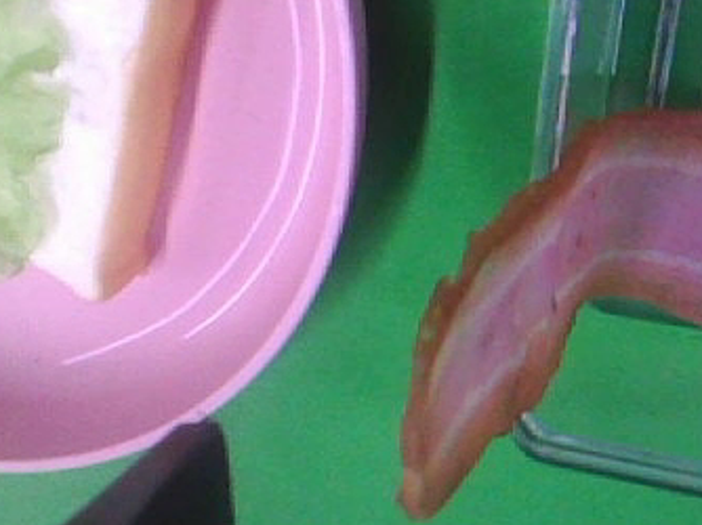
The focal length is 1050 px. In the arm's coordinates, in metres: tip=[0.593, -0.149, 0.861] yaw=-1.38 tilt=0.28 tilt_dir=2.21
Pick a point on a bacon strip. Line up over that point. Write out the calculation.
Bacon strip: at (696, 213)
Going straight down, the gripper lands at: (552, 253)
Gap right in the picture: about 0.022 m
Gap up in the picture: about -0.016 m (measured parallel to the ground, though from here the point appears above the landing spot)
Picture right, in the arm's axes = (cos(yaw), sin(yaw)) = (cos(-1.38), sin(-1.38)) = (0.190, -0.982)
Picture up, in the arm's axes = (-sin(yaw), cos(yaw)) = (0.982, 0.190)
Move = gap right * picture right + gap up * picture up = 0.022 * (0.190, -0.982) + (-0.016) * (0.982, 0.190) = (-0.012, -0.025) m
Target = tip + move = (0.593, -0.149) + (-0.012, -0.025) = (0.581, -0.174) m
Length of the move = sqrt((-0.012)^2 + (-0.025)^2) = 0.028 m
Lined up to begin with (within 0.02 m)? 0.028 >= 0.02, so no
